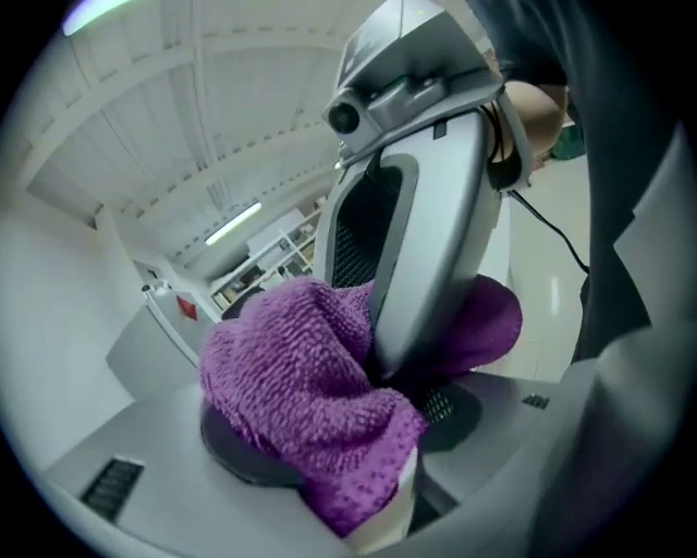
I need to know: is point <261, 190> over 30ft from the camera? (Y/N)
N
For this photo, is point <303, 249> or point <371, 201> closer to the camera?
point <371, 201>
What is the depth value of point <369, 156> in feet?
0.3ft
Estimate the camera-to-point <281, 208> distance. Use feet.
12.6ft
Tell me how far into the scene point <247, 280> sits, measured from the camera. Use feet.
11.7ft
